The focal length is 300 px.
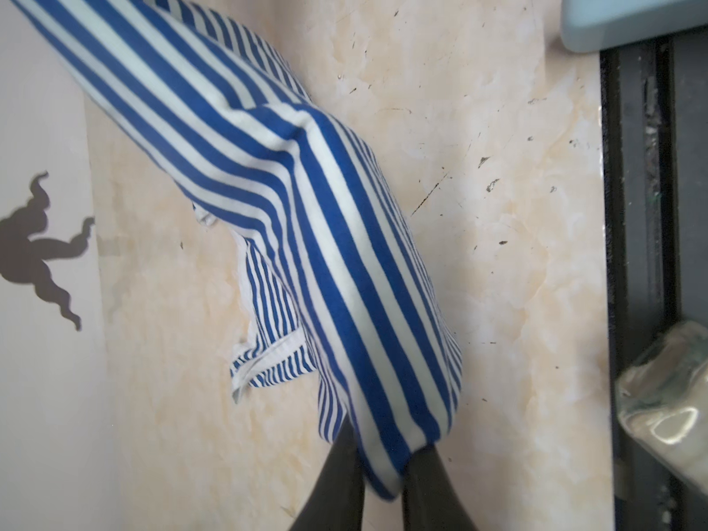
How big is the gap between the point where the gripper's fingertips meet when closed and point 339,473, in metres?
0.031

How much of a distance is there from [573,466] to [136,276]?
21.25 inches

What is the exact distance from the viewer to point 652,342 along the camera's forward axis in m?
0.124

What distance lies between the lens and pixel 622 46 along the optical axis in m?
0.121

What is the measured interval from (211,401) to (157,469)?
21.5 cm

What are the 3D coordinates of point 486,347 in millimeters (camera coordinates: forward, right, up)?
(171, 80, -45)

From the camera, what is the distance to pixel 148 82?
0.289ft

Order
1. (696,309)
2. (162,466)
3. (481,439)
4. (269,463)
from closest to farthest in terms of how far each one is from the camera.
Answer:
(696,309) < (481,439) < (269,463) < (162,466)

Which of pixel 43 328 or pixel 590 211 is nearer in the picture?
pixel 590 211

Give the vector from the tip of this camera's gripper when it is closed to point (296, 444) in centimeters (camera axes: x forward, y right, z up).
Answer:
(18.8, -5.9, -10.6)

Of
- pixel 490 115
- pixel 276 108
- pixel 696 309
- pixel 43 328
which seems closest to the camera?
pixel 276 108

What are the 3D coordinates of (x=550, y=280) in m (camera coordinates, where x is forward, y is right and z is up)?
(0.148, 0.104, -0.007)

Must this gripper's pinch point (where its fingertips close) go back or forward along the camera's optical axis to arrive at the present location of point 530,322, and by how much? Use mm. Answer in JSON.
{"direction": "forward", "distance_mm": 60}

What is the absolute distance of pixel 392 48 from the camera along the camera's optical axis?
0.621 feet

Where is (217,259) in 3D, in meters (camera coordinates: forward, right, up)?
(0.334, -0.145, 0.007)

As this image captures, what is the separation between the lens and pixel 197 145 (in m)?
0.092

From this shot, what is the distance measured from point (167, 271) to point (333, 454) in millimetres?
408

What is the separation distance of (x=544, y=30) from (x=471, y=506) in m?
0.259

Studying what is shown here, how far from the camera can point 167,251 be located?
401mm

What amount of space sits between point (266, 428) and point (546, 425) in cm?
25.3

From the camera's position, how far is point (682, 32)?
0.108 meters

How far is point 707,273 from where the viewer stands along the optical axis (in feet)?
0.364

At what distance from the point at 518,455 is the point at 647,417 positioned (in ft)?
0.277

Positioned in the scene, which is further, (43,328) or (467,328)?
(43,328)

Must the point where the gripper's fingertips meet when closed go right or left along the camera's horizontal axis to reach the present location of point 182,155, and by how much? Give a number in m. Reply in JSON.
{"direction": "left", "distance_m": 0.060}

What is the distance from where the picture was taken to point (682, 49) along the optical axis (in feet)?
0.356

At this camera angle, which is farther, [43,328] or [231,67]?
[43,328]
